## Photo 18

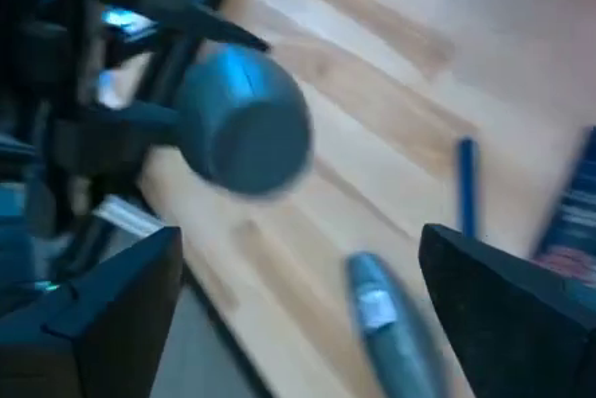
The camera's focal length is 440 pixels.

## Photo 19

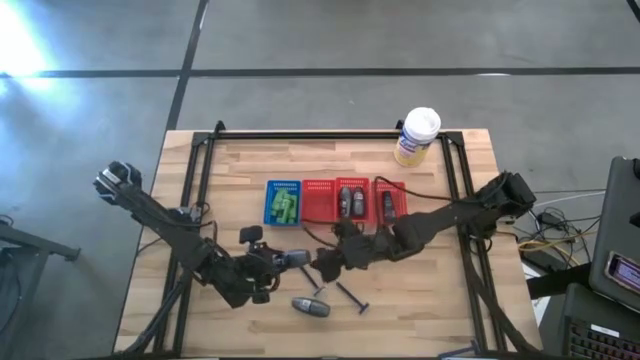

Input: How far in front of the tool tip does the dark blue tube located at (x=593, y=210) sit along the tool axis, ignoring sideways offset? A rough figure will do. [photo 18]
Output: 108mm
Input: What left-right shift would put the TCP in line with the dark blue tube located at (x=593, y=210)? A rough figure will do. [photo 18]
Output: Right: 157mm
